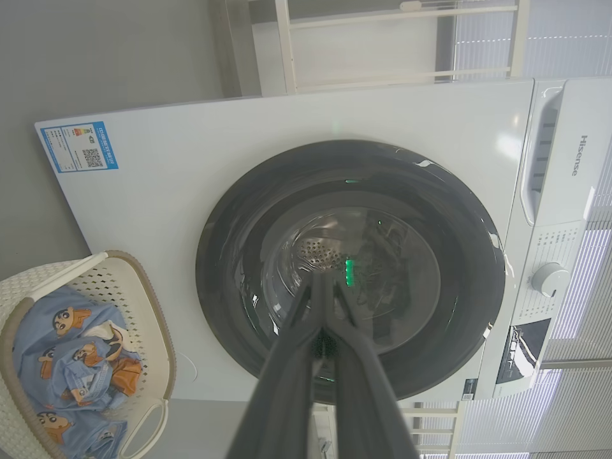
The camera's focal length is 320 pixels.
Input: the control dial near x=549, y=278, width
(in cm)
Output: roughly 5.1 cm
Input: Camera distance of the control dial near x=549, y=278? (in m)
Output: About 0.461 m from the camera.
